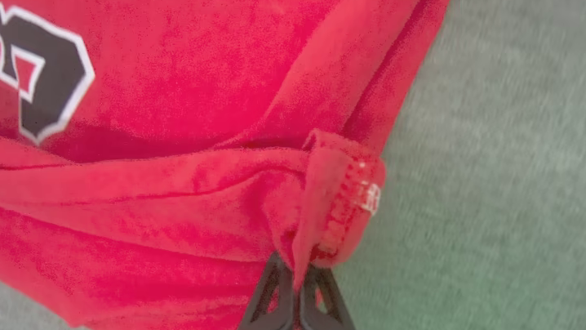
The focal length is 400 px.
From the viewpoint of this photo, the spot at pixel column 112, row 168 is 12.9 centimetres away.
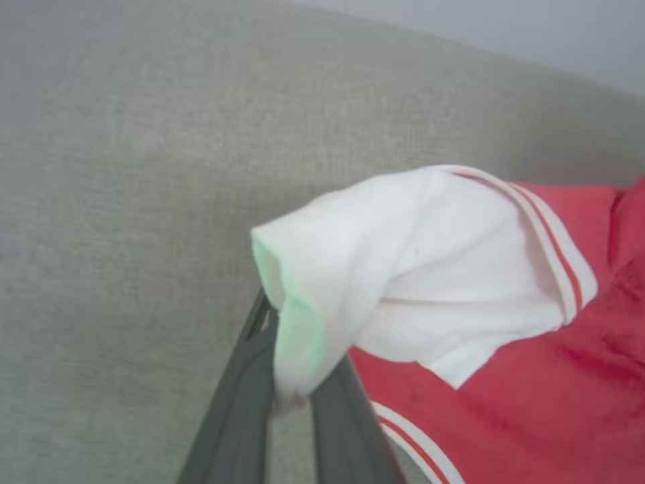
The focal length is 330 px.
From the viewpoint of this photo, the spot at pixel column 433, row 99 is 26.4 centimetres away.
